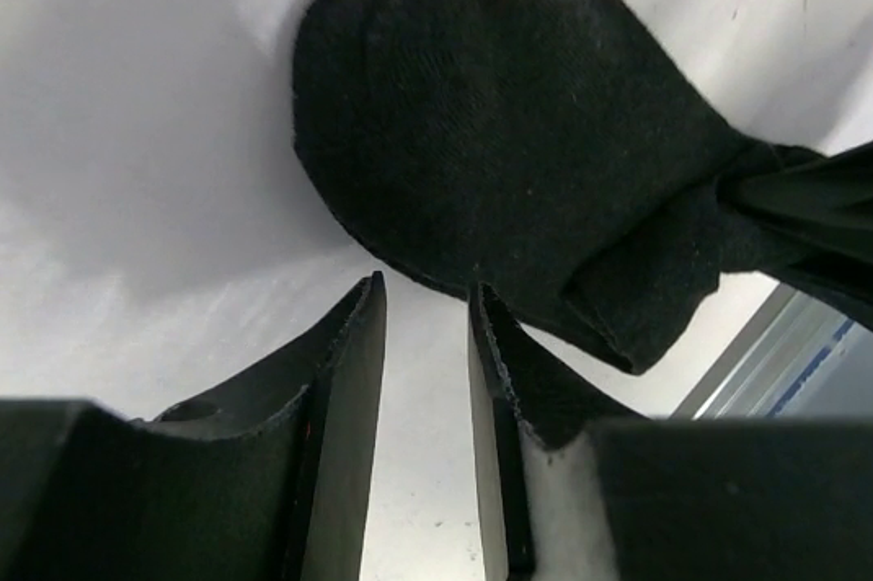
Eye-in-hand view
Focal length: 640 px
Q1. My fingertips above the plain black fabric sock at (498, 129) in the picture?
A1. no

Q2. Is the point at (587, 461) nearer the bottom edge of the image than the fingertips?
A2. yes

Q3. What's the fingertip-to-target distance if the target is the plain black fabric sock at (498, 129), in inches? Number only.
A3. 1.8

